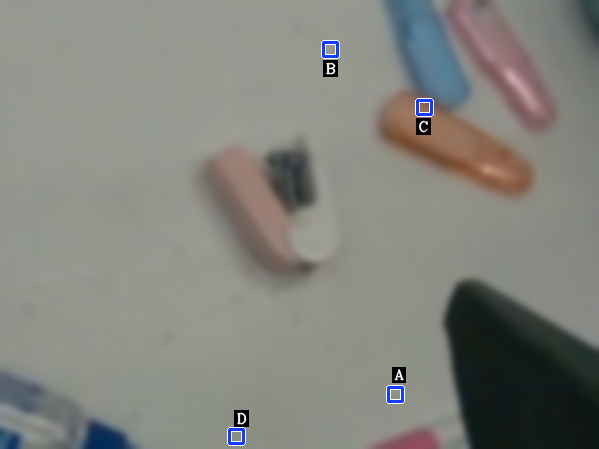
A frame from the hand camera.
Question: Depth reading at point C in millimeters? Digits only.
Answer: 461

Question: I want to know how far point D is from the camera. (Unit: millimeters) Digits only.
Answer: 388

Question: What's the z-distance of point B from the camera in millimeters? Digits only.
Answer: 468

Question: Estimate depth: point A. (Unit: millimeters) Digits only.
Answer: 420

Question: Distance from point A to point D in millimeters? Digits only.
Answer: 79

